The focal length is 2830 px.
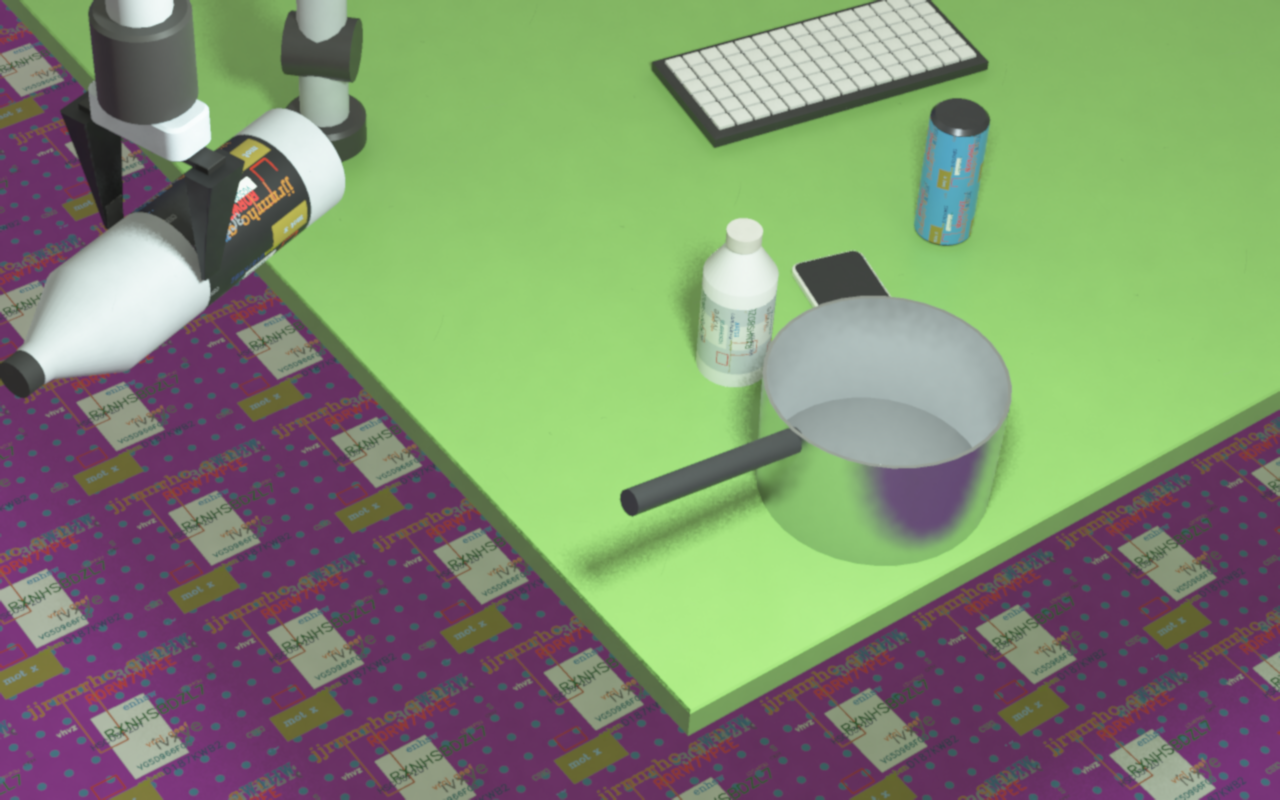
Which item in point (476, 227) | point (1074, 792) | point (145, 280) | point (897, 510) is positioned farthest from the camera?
point (1074, 792)

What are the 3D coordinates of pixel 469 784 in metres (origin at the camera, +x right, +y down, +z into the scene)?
(-0.192, 0.434, 3.196)

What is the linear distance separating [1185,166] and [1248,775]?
901 mm

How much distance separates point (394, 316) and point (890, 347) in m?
0.434

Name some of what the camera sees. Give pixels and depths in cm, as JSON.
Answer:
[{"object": "pot", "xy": [869, 411], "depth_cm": 239.9}, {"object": "bottle", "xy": [737, 307], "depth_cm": 235.5}]

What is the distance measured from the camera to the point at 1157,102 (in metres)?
2.731

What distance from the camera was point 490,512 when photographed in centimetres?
232.0

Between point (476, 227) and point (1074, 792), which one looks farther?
point (1074, 792)

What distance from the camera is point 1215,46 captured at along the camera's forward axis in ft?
9.188

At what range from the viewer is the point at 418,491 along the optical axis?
3.521 metres

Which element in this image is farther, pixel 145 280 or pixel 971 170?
pixel 971 170

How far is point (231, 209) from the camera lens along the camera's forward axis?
6.569 ft

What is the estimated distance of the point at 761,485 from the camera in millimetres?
2317

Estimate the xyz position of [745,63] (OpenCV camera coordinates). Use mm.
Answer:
(101, -323, 2718)

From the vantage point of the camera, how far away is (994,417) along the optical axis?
2.316 meters

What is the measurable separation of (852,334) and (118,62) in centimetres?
71.8

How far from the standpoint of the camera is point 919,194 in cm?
254.7

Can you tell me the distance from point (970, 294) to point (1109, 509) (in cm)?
110.1
